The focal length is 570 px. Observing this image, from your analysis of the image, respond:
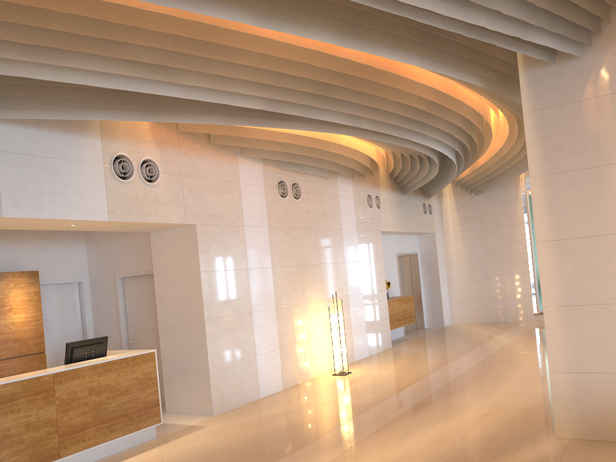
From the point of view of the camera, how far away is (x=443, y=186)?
43.5 feet

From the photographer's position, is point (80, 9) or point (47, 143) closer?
point (80, 9)

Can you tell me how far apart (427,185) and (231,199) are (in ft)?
23.8

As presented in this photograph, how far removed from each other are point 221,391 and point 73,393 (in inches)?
88.8

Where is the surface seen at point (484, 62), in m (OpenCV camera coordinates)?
(1.73, -1.65, 5.58)

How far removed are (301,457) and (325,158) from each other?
5.73 metres

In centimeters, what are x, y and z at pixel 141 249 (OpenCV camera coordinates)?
(-250, 29, 863)

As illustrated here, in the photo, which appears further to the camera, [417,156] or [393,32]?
[417,156]

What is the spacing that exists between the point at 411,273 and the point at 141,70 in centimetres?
1175

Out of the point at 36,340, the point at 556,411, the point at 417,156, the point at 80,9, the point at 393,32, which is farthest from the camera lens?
the point at 417,156

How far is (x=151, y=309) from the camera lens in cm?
865

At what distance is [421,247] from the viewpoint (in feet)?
51.7

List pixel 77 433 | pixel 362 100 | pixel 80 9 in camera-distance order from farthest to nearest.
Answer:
pixel 362 100 → pixel 77 433 → pixel 80 9

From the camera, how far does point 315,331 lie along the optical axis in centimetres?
988

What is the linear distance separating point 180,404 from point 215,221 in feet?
8.54

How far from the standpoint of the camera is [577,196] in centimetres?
515

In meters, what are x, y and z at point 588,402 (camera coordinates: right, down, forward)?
(2.60, 1.59, 5.05)

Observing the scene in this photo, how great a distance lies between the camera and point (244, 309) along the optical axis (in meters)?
8.38

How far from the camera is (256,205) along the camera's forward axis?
894 centimetres

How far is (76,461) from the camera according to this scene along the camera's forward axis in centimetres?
590

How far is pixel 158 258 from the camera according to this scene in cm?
814

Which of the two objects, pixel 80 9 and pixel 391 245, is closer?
pixel 80 9

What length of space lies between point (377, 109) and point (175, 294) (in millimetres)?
3714
